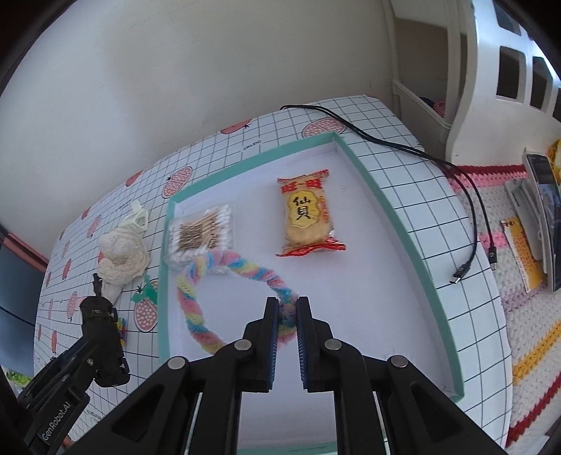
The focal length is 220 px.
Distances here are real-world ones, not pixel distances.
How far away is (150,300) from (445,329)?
0.978 ft

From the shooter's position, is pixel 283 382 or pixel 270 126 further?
pixel 270 126

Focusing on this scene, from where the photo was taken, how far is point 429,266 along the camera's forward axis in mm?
155

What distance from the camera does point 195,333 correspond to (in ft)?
0.324

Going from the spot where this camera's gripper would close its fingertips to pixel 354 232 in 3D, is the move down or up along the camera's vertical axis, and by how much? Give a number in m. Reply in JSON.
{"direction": "up", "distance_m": 0.049}

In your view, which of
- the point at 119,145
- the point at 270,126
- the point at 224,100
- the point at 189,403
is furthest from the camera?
the point at 119,145

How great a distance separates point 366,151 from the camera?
0.238 m

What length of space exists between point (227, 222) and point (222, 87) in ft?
1.152

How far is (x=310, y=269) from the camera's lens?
184 millimetres

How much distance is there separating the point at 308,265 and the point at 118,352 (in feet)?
0.579

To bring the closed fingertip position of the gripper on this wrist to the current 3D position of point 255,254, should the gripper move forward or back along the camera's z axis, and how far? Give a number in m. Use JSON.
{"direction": "forward", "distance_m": 0.077}

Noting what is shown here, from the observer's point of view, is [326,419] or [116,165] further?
[116,165]

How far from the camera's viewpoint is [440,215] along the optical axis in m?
0.171

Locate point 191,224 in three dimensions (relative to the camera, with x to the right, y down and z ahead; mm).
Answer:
(-97, -22, 215)

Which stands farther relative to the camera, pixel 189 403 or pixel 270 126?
pixel 270 126

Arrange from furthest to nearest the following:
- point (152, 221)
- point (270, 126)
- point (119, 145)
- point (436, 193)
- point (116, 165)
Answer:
point (116, 165) > point (119, 145) > point (270, 126) > point (152, 221) > point (436, 193)

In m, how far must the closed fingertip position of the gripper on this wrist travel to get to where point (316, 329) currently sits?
0.044

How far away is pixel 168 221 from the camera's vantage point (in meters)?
0.239

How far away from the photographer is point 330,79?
0.349m

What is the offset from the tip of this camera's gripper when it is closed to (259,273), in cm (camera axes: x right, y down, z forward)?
(-1.6, -1.9, 0.4)

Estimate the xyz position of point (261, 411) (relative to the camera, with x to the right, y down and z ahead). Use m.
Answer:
(-0.017, 0.135, 0.137)

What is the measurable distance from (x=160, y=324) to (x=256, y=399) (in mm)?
110

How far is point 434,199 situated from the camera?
18.1 centimetres

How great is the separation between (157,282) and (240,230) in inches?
5.05

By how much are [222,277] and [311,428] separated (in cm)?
16.0

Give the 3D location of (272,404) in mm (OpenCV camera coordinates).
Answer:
(-8, 127, 138)

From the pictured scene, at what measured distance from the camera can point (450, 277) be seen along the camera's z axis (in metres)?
0.144
